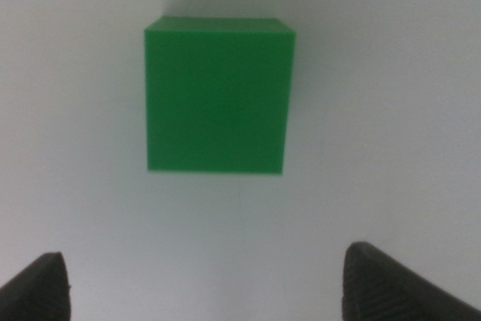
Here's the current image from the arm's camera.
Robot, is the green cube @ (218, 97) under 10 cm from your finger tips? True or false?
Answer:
true
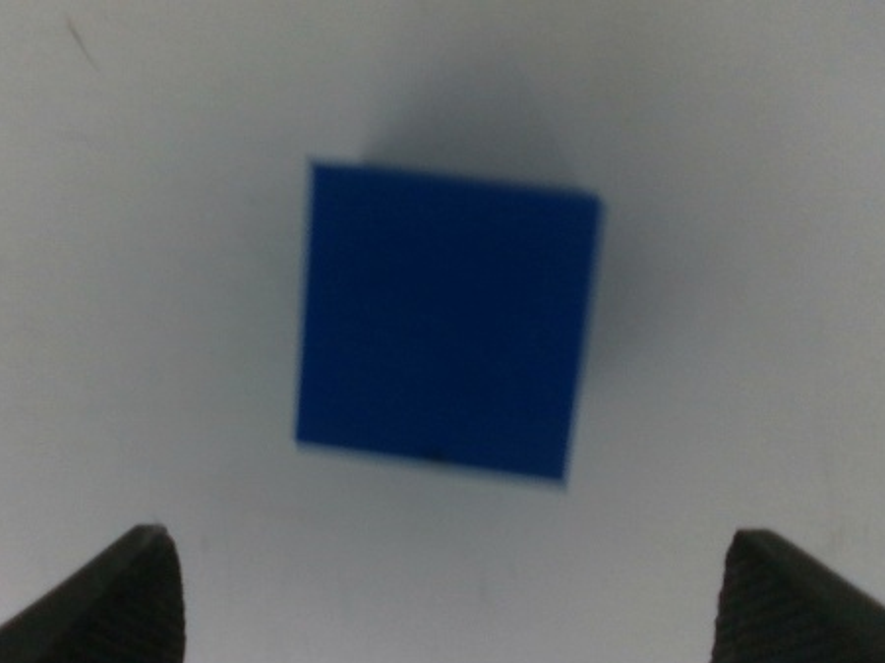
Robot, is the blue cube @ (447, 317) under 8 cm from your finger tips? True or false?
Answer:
true
